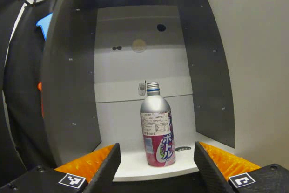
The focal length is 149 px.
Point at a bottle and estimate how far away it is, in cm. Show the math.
Pixel: (157, 127)
Endpoints: (141, 126), (171, 123)
Apparent size = √((171 − 141)² + (126 − 123)²) = 30 px
Physical size ≈ 5.6 cm
Depth = focal length × physical size ÷ apparent size = 149 × 5.6 ÷ 30 = 27.8 cm
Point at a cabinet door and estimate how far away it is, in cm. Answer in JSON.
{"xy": [283, 64], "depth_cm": 14.6}
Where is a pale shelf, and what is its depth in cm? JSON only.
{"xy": [138, 169], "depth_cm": 24.5}
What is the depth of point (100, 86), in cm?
47.4
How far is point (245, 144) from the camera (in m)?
0.221
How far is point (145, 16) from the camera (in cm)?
54.4
